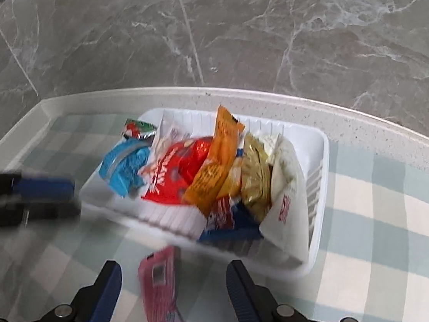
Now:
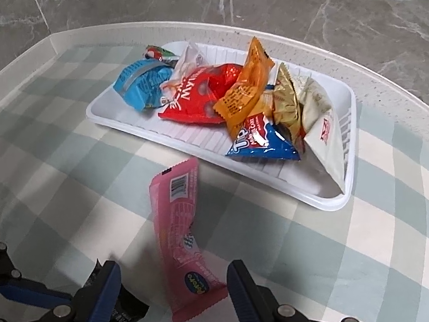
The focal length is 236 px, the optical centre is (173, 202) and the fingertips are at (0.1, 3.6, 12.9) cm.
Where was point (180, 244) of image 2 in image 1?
out of view
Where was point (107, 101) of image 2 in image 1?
[94, 189]
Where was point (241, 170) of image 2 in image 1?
[212, 254]
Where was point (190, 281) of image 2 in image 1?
out of view
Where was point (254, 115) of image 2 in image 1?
[222, 197]
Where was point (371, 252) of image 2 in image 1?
[345, 305]
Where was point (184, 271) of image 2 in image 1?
out of view
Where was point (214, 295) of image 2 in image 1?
out of view
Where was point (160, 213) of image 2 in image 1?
[146, 295]
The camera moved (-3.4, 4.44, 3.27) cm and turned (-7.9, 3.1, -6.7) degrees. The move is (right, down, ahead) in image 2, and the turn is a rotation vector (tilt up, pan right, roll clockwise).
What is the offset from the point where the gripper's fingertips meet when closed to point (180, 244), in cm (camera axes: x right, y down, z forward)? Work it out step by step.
Match in image 1: out of view, so can't triangulate
Depth by eye ≈ 15.3 cm
Right of the camera = (x − centre x) × depth / focal length = (180 − 173) × 15.3 / 236 = 0.5 cm
Down from the camera = (y − centre y) × depth / focal length = (244 − 202) × 15.3 / 236 = 2.7 cm
Offset = (right, down, depth) − fingertips = (0.5, 2.7, 15.3) − (0.1, 3.6, 12.9) = (0.4, -0.9, 2.4) cm
Between the fingers? no
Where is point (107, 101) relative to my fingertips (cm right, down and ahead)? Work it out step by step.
Match in image 1: (94, 189)
Lens distortion: too large to triangulate
Depth by eye ≈ 25.8 cm
Right of the camera ≈ -7.9 cm
Down from the camera ≈ -12.0 cm
Offset = (right, down, depth) − fingertips = (-7.9, -12.0, 25.8) − (0.1, 3.6, 12.9) = (-8.0, -15.6, 12.9) cm
Between the fingers? no
